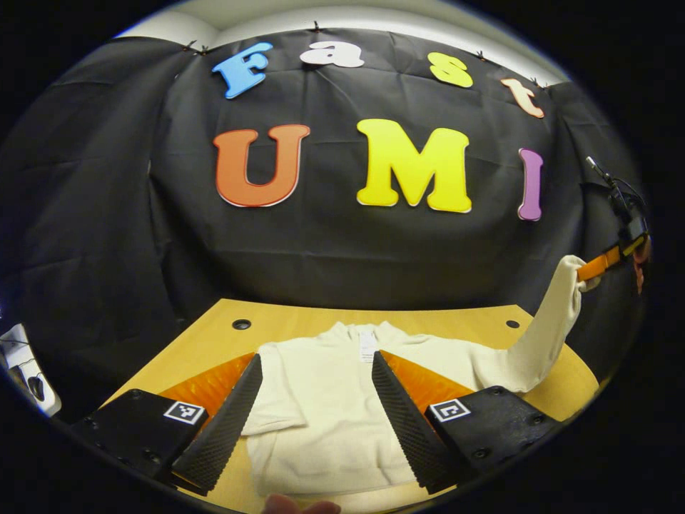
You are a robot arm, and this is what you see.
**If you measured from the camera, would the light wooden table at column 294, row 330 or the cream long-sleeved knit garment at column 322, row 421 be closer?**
the cream long-sleeved knit garment

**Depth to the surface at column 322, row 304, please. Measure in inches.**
approx. 28.9 inches

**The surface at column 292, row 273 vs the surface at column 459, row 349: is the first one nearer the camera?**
no

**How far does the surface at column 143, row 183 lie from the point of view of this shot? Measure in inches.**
approx. 20.4 inches

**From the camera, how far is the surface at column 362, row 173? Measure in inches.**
approx. 24.4 inches

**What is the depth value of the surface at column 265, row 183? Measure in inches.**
approx. 24.7 inches

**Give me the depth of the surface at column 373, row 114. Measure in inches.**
approx. 22.3 inches

